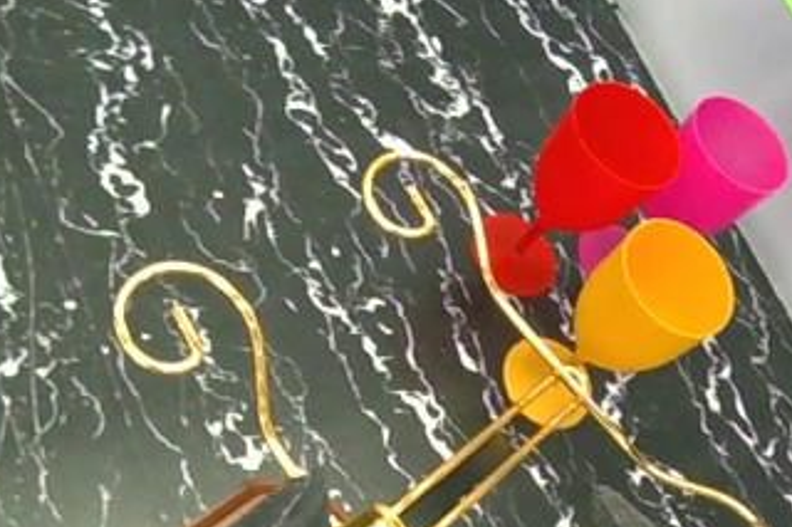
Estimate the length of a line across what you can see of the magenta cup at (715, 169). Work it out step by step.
Physical size ≈ 6.8 cm
Edge pixels: (682, 153), (769, 196)
Size in the image = √((769 − 682)² + (196 − 153)²) = 97 px
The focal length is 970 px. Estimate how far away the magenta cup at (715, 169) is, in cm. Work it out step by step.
Depth = focal length × physical size / size in the image = 970 × 6.8 / 97 = 68.0 cm
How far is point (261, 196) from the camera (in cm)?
69.5
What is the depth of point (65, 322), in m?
0.59
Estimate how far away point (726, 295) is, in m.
0.62
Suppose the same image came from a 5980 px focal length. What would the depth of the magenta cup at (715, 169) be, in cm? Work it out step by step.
Depth = focal length × physical size / size in the image = 5980 × 6.8 / 97 = 419.2 cm
